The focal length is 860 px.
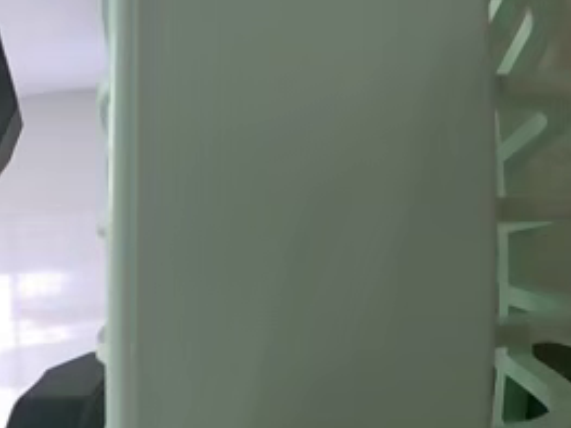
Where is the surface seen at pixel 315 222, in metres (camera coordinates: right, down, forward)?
(0.002, 0.001, 0.059)

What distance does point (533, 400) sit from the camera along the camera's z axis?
75 millimetres

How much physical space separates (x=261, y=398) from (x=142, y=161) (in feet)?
0.059

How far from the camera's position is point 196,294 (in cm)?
5.7

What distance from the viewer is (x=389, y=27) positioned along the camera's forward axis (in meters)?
0.063

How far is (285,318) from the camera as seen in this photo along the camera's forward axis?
5.8 cm

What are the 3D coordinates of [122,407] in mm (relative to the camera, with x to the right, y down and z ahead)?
(-11, 13, 56)

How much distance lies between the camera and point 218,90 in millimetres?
60

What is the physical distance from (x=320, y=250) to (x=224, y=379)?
1.1 cm

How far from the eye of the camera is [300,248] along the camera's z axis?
59 millimetres

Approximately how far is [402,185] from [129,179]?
19mm

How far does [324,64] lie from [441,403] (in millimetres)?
25

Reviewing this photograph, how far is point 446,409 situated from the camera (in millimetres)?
58

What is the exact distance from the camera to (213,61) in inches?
2.38

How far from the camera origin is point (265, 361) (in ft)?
0.189

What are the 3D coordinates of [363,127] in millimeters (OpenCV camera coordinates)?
(5, -6, 61)
